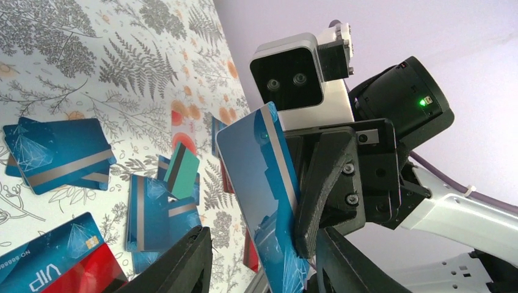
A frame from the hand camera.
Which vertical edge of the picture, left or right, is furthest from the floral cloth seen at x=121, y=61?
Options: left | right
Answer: right
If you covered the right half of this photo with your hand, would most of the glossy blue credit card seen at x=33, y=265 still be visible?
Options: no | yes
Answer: yes
